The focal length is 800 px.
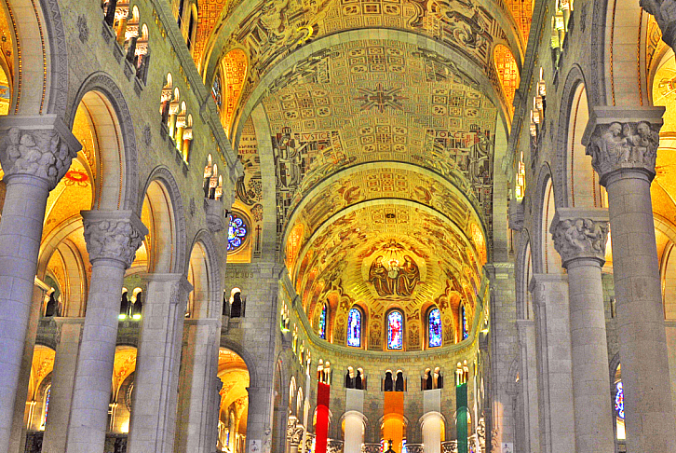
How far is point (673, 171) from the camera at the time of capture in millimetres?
23501

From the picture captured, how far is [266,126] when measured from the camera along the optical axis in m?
32.7

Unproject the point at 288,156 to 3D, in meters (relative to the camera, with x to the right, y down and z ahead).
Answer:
(-2.10, -2.96, 34.03)

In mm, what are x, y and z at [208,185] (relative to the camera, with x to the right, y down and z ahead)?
(-3833, -1194, 23860)

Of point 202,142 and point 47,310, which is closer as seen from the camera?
point 202,142

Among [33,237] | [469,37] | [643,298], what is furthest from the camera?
[469,37]

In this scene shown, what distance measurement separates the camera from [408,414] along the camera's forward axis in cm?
4821

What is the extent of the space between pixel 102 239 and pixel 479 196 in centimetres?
1914

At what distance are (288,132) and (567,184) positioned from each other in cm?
1848

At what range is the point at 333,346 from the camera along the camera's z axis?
156 ft

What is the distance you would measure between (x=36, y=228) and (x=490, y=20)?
53.4 feet

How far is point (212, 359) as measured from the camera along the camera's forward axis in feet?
76.4

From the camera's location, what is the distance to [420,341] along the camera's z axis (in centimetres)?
4988

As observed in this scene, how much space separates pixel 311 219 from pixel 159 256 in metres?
17.8

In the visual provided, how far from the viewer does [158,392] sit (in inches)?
753

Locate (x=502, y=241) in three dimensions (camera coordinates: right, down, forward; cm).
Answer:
(643, 60, 3136)

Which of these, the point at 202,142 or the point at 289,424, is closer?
the point at 202,142

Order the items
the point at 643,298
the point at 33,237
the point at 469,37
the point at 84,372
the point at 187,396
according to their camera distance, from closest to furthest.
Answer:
1. the point at 643,298
2. the point at 33,237
3. the point at 84,372
4. the point at 187,396
5. the point at 469,37

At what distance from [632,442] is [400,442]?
3803cm

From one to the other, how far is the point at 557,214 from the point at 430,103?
655 inches

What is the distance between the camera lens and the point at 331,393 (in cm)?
4704

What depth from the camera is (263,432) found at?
101ft

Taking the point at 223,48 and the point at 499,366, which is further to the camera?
the point at 499,366
